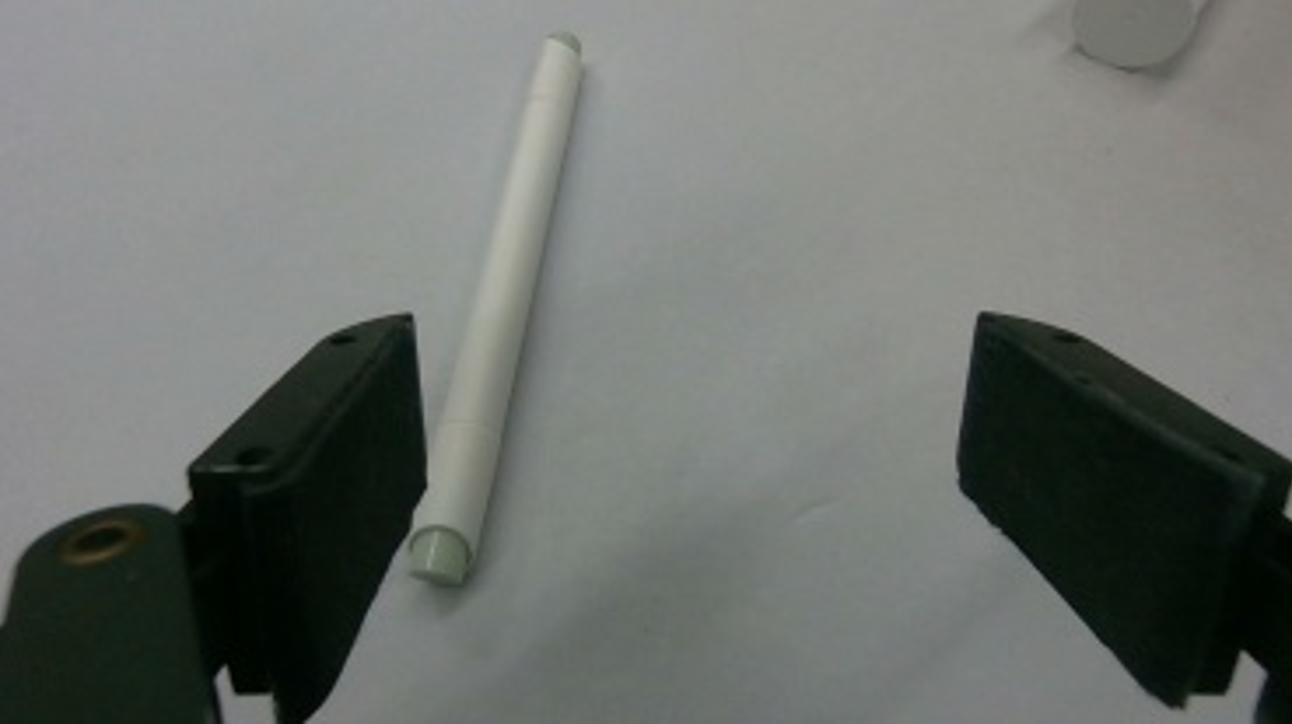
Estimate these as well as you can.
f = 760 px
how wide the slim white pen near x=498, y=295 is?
1.3 cm
